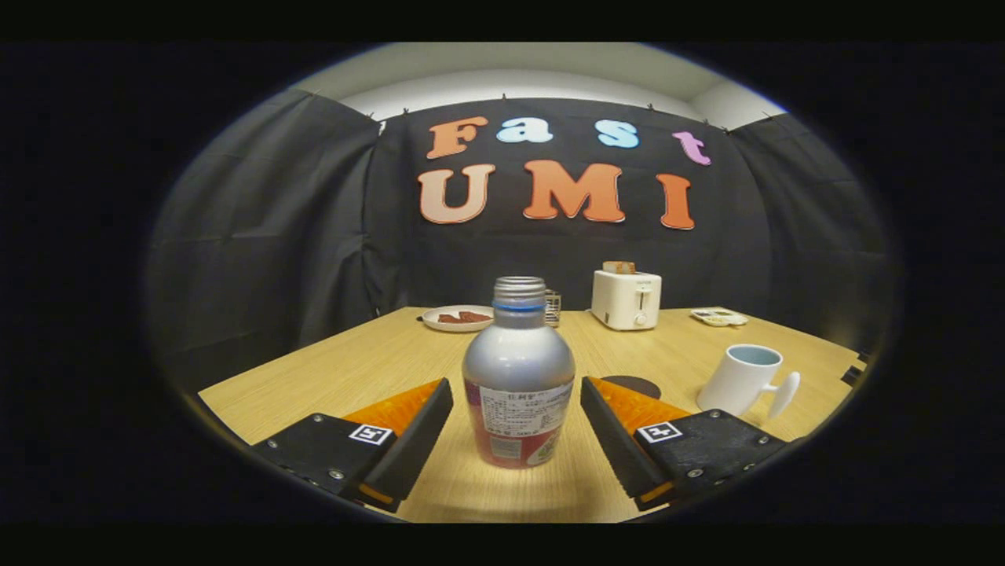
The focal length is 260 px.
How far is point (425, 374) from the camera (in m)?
0.33
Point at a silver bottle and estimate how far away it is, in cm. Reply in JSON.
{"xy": [519, 369], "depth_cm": 12.9}
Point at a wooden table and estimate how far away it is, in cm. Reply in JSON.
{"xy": [377, 362], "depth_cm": 36.1}
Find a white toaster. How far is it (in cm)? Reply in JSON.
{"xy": [626, 299], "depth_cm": 48.2}
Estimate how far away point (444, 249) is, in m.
0.86
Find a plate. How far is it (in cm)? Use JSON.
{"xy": [458, 328], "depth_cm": 52.5}
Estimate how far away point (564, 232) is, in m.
0.78
